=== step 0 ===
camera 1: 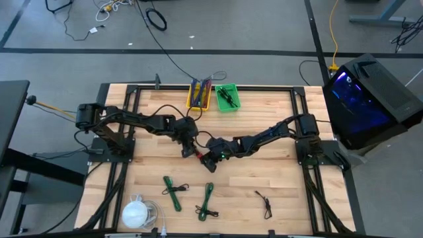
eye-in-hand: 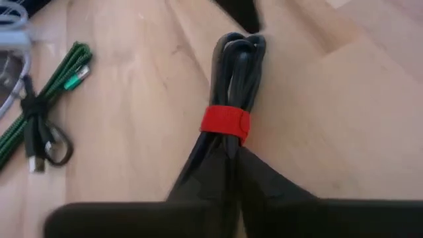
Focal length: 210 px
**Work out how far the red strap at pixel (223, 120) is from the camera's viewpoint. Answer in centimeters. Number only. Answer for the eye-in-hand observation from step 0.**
10.2

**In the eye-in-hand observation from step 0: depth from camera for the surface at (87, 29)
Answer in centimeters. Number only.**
25.0

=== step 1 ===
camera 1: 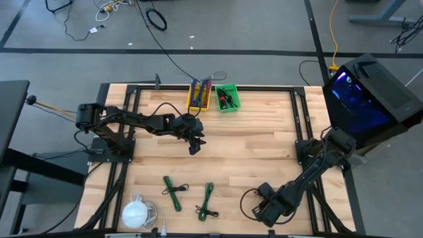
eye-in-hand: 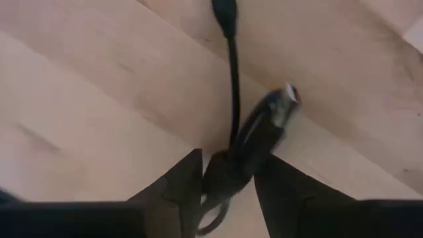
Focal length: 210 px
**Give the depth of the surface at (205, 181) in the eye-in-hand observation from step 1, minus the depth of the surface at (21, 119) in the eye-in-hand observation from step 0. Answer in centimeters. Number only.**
-10.5

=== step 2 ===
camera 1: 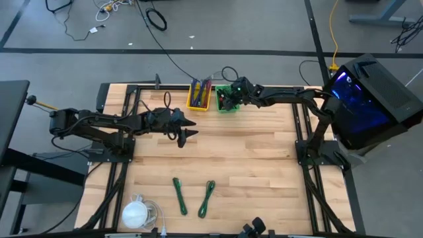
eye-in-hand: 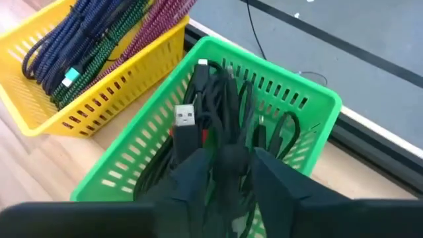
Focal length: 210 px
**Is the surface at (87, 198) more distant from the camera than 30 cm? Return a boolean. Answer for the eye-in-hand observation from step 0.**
false

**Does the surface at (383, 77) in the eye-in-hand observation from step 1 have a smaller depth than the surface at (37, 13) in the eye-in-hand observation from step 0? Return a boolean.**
true

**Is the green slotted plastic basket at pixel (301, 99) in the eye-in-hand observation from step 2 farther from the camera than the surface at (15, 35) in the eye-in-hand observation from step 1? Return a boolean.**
true

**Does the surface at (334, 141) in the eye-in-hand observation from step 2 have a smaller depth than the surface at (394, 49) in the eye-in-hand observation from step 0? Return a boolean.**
false

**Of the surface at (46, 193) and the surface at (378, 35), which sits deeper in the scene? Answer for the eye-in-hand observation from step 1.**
surface at (46, 193)

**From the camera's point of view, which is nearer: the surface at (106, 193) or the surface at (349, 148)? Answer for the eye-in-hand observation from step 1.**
surface at (349, 148)

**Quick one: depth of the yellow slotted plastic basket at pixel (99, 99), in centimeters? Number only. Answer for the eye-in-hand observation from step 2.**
17.1

